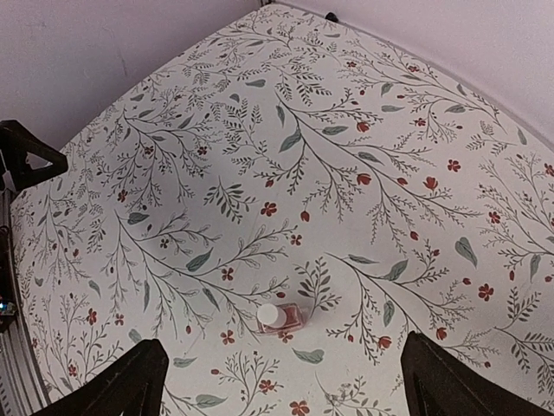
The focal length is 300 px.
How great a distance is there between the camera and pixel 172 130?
1.301 ft

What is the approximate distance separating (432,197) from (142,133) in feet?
1.328

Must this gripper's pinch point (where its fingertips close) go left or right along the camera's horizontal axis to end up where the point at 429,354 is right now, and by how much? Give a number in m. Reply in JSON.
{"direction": "right", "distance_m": 0.045}

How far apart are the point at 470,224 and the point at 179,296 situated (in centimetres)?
30.6

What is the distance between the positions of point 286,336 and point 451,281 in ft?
0.528

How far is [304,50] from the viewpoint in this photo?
0.429m

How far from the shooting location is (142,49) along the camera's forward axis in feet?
1.647

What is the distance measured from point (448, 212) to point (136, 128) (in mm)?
445

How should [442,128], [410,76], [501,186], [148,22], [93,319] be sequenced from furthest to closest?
1. [148,22]
2. [410,76]
3. [442,128]
4. [93,319]
5. [501,186]

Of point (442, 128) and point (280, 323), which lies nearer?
point (280, 323)

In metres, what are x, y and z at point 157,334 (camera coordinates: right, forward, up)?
(-0.124, 0.266, -0.131)

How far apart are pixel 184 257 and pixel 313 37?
0.402 metres

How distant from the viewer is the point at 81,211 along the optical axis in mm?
366

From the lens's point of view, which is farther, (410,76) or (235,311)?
(410,76)

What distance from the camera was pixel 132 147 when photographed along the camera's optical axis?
1.312 feet

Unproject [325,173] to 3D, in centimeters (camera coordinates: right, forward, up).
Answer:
(5.1, 31.5, 3.5)

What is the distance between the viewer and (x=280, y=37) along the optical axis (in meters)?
0.460

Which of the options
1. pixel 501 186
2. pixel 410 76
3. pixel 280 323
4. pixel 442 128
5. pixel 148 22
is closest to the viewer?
pixel 280 323

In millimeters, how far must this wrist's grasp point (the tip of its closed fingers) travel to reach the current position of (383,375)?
175

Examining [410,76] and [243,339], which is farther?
[410,76]

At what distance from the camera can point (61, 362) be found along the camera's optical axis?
0.265 metres

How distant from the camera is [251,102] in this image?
390 mm

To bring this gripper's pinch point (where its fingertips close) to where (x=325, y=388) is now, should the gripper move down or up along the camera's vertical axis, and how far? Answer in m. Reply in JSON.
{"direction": "down", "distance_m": 0.103}

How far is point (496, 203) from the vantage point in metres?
0.258

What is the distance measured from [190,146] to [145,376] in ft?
1.089

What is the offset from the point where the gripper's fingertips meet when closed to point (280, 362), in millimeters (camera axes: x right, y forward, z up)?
(0, 142, -85)

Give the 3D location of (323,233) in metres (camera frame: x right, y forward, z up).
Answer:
(0.044, 0.284, -0.026)
